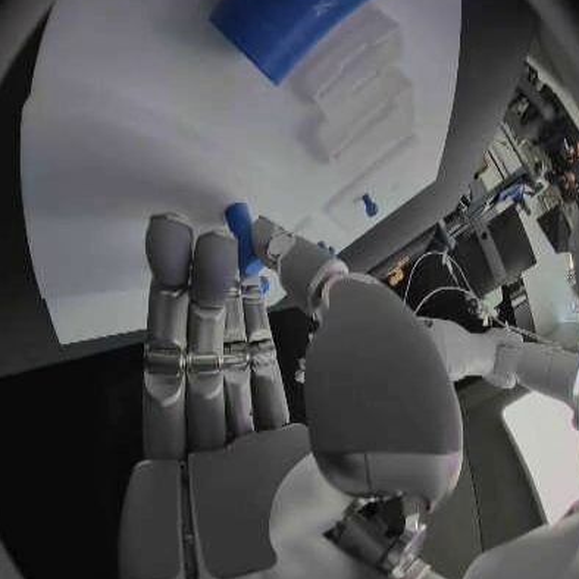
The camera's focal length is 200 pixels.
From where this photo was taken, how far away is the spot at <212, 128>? About 8.6 cm
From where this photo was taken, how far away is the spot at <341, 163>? About 15.2 cm
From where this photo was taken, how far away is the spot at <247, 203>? About 14.5 cm
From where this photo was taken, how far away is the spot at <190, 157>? About 9.2 cm
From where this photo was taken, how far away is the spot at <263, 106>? About 8.9 cm
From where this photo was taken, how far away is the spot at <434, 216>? About 47.9 cm
